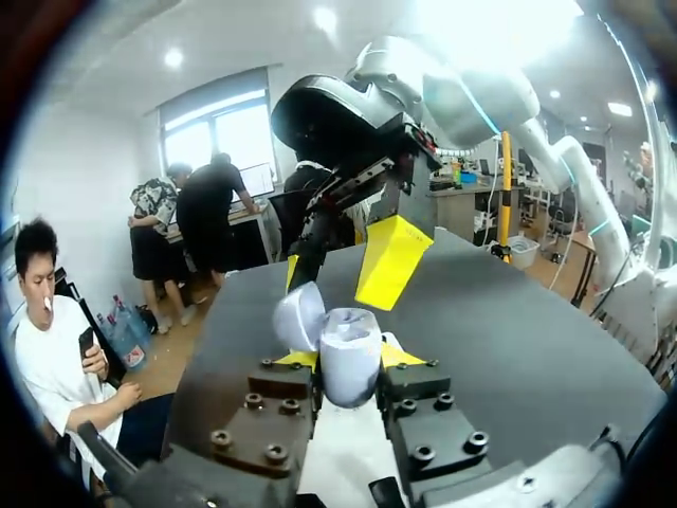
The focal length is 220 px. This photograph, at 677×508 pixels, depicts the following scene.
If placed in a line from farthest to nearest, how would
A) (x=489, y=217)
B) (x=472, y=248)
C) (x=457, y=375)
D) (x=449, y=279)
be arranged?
(x=489, y=217)
(x=472, y=248)
(x=449, y=279)
(x=457, y=375)

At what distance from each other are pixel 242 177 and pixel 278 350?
2.261m

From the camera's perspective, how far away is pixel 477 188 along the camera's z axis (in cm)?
143.2

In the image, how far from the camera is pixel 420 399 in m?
0.068

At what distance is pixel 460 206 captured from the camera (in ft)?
4.729

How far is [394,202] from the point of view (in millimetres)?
94

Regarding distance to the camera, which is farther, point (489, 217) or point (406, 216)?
point (489, 217)

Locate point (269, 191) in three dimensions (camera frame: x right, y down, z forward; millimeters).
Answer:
(-854, -730, 2214)

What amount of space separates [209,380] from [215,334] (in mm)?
114

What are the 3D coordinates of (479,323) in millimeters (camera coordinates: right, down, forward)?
(198, 97, 285)

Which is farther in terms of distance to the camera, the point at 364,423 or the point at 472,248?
the point at 472,248

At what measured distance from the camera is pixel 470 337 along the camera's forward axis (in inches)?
10.47

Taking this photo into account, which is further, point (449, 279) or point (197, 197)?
point (197, 197)

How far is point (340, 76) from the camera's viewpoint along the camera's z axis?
2132 millimetres

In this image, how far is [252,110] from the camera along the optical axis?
2.202 m

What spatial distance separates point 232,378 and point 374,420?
204 mm

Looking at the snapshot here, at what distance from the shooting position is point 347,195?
0.187 metres

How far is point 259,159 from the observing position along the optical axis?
8.093ft

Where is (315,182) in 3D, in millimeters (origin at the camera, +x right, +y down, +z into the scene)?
(-255, -594, 1650)

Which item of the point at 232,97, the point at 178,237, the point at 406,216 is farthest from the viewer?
the point at 232,97

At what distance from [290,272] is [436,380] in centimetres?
14.0

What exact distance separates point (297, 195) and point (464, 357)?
1506 millimetres

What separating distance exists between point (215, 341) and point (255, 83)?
9.916 ft
